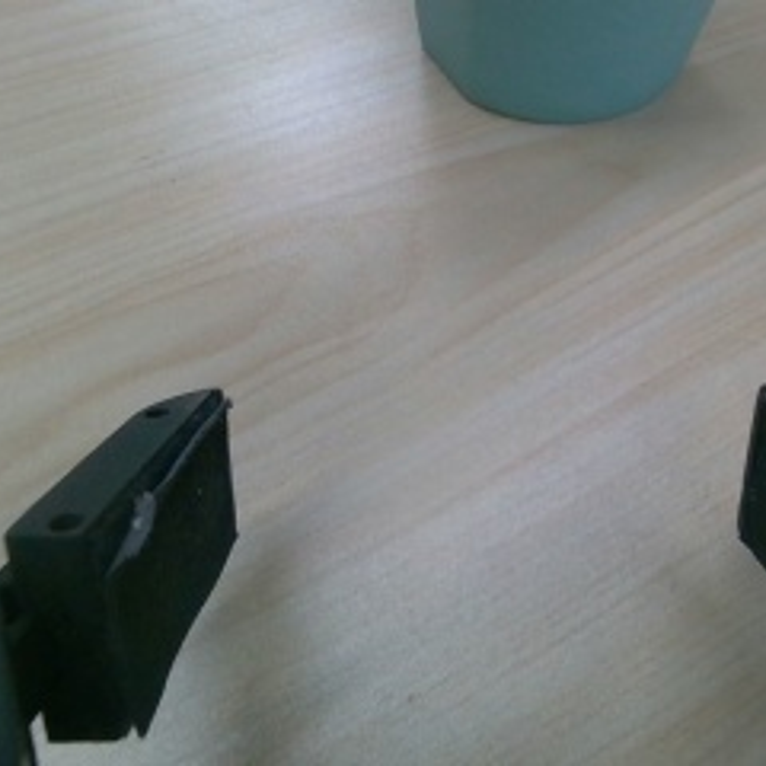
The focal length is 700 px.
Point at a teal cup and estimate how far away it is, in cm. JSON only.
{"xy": [550, 59], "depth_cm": 15.6}
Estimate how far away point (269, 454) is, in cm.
12.5
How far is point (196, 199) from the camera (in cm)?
15.8
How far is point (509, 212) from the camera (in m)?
0.156
